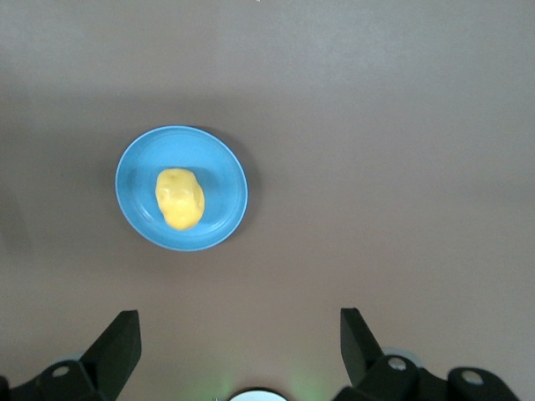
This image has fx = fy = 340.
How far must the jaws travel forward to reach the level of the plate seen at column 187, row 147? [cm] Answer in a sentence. The plate seen at column 187, row 147 is 35.6 cm ahead.
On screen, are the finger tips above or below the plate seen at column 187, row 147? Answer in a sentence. In the picture, the finger tips are below the plate seen at column 187, row 147.
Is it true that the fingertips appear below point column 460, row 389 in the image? No.
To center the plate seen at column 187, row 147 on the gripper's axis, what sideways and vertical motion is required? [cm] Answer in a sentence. Go 9.8 cm left and 8.4 cm up.
